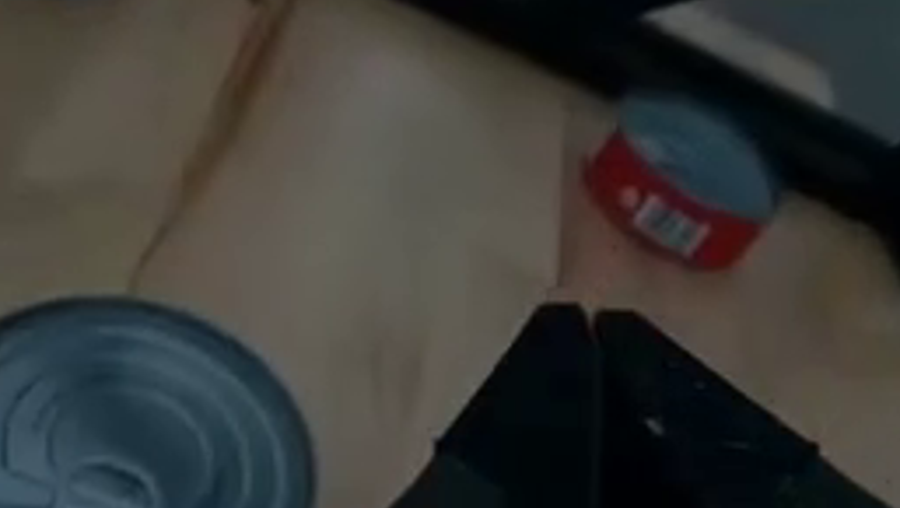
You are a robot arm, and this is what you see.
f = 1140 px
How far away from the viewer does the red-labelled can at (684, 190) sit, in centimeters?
46.8 centimeters.
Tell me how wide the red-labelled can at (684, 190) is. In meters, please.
0.075 meters.
